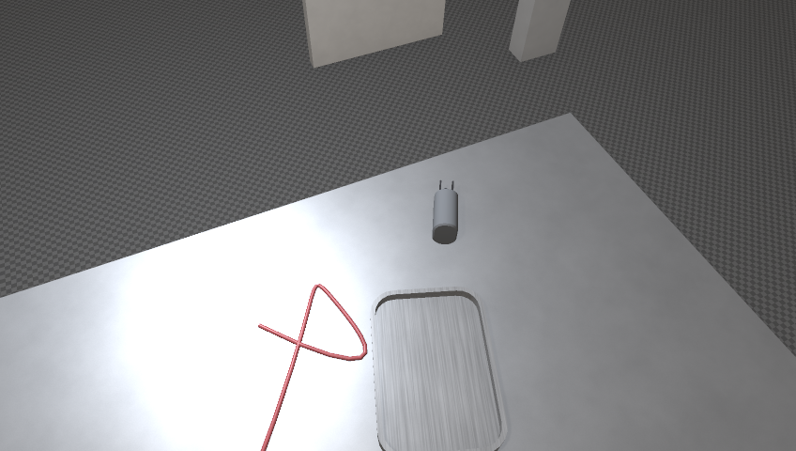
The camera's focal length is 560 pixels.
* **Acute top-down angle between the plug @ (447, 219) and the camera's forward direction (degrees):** 2
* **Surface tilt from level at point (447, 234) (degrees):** 90
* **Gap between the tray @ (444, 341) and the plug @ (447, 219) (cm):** 5
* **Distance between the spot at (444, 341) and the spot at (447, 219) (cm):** 12
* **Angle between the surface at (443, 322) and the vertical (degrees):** 90
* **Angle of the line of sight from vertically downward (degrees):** 36
